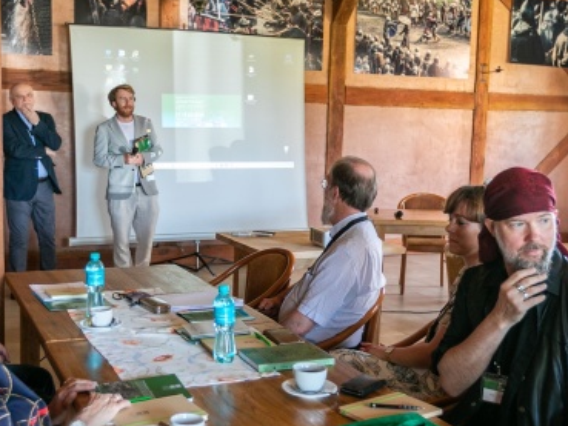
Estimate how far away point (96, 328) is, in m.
2.441
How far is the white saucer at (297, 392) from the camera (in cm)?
184.7
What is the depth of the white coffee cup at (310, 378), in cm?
182.7
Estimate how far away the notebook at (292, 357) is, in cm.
209.6
